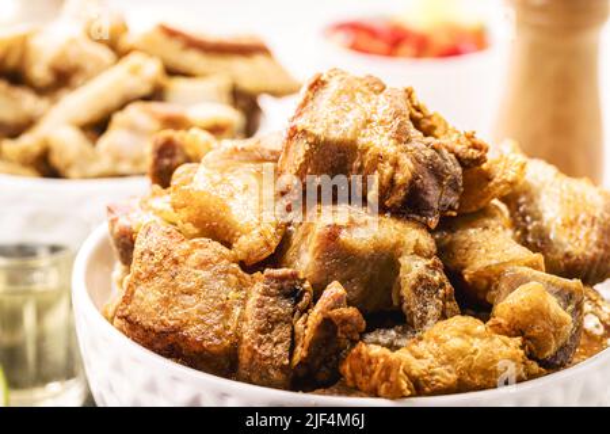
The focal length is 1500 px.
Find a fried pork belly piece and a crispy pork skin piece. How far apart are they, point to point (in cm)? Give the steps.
Fried pork belly piece: pixel (232, 313), depth: about 46.8 cm
Crispy pork skin piece: pixel (439, 362), depth: about 44.8 cm
Gap across the image: about 6.4 cm
Depth gap = 46.8 - 44.8 = 2.0 cm
Total distance = sqrt(gap across the image^2 + depth gap^2) = sqrt(6.4^2 + 2.0^2) = 6.7 cm
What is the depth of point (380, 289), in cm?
47.6
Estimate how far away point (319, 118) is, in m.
0.491
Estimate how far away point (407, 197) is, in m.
0.479
